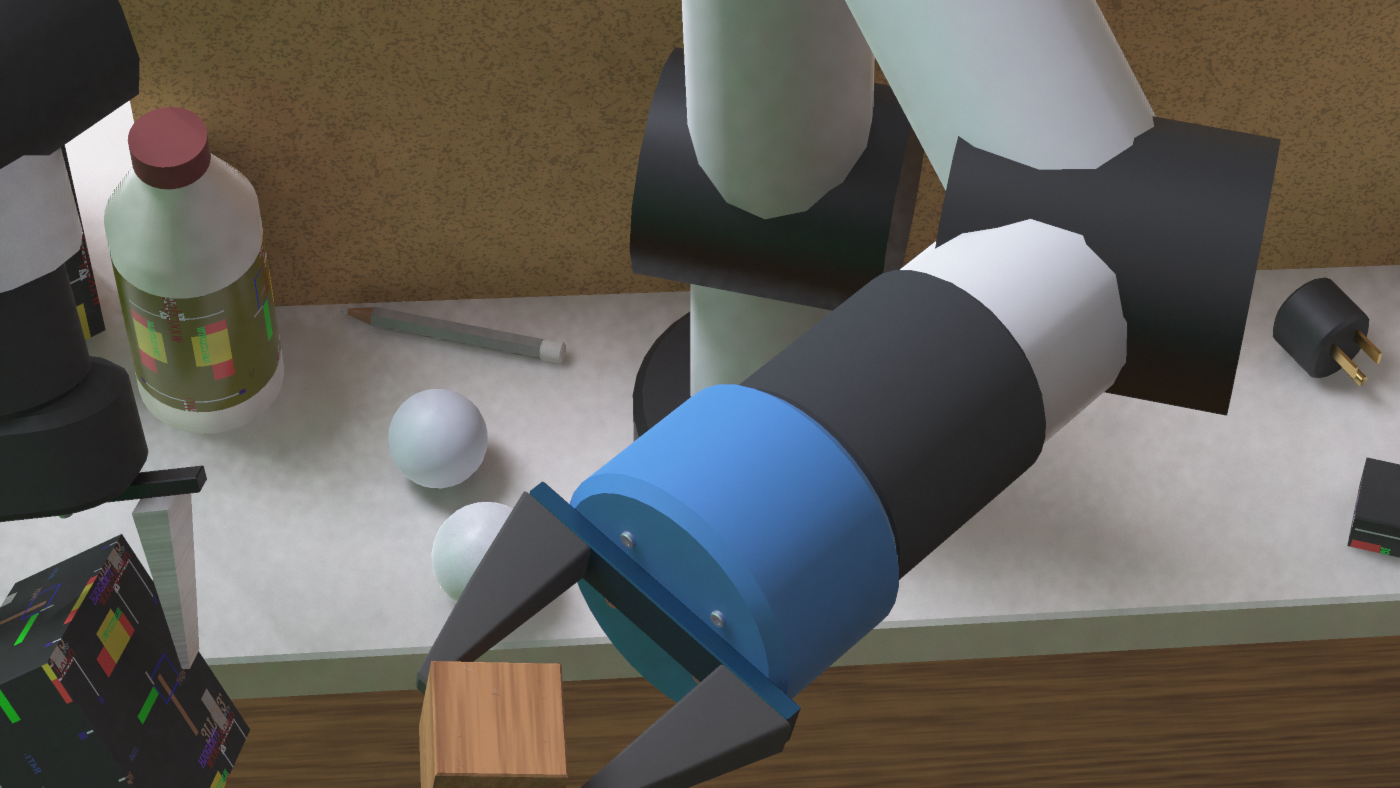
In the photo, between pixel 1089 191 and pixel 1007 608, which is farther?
pixel 1007 608

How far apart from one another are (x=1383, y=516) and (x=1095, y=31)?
406 mm

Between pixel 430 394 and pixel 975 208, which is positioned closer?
pixel 975 208

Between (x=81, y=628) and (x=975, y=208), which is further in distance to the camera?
(x=81, y=628)

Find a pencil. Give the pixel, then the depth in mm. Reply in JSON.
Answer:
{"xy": [460, 333], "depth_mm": 1463}

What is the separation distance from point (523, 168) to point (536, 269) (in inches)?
2.57

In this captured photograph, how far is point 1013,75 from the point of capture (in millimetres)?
1038

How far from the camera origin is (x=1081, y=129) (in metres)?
1.041

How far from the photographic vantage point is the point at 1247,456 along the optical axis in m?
1.437

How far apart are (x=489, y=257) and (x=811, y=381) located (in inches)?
19.37

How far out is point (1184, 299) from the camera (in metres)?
1.034

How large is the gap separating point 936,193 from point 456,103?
203 millimetres

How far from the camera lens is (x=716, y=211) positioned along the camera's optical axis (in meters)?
1.269

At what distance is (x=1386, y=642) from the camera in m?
2.473

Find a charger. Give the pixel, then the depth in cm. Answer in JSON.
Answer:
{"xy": [1324, 330], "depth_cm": 143.4}

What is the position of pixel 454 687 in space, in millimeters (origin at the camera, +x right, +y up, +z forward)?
(-64, -77, 929)

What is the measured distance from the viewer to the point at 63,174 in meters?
1.167

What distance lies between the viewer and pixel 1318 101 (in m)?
1.408

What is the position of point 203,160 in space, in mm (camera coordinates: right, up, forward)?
(-188, 88, 1341)
